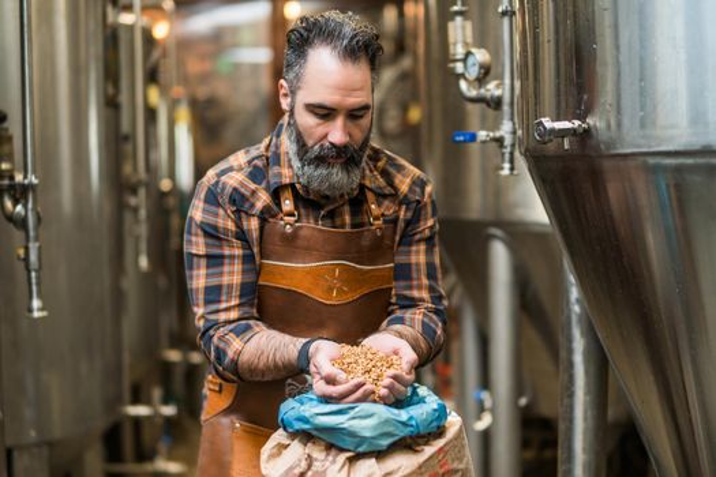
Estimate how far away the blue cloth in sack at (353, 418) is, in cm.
185.6
